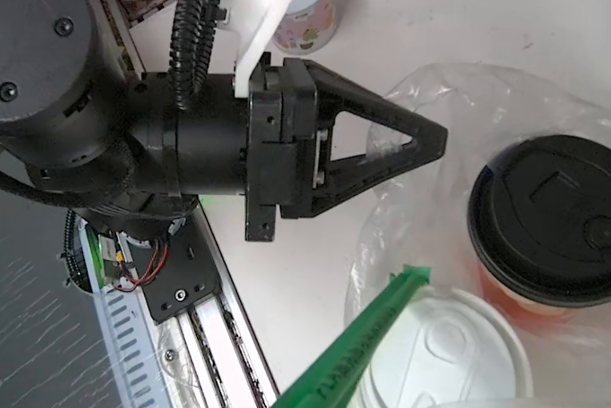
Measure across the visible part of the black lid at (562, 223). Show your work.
True size ≈ 8.4 cm
Endpoints: (547, 303), (580, 138)
Size in pixels = √((580 − 547)² + (303 − 138)²) = 168 px
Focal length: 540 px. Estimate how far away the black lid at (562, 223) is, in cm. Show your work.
Distance = focal length × true size / size in pixels = 540 × 8.4 / 168 = 27.0 cm
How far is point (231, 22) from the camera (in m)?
0.247
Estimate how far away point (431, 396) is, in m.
0.267
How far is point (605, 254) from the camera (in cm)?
25.9
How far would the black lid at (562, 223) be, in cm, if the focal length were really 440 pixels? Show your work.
Distance = focal length × true size / size in pixels = 440 × 8.4 / 168 = 22.0 cm
